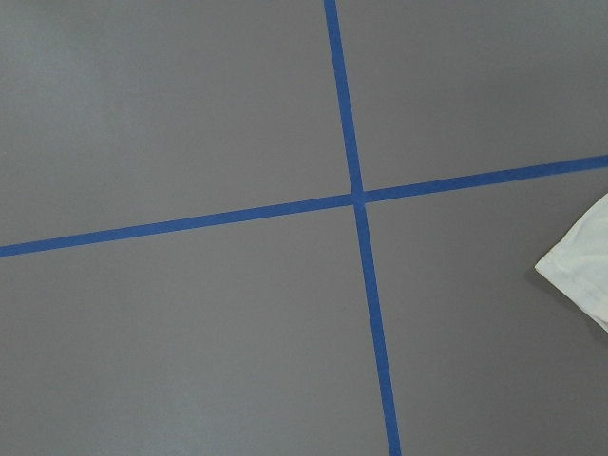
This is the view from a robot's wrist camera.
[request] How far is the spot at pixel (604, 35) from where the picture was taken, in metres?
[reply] 0.354 meters
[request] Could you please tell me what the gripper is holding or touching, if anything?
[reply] No gripper is visible in the photo, and nothing is seen being held.
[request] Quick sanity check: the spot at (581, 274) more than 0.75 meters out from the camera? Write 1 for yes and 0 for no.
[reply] 0
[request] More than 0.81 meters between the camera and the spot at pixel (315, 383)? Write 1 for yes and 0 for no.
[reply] 0
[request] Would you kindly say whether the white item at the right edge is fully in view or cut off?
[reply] Cut off by the edge
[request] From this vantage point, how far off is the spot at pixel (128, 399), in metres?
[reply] 0.398 meters
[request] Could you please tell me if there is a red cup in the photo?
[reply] No, there isn't.
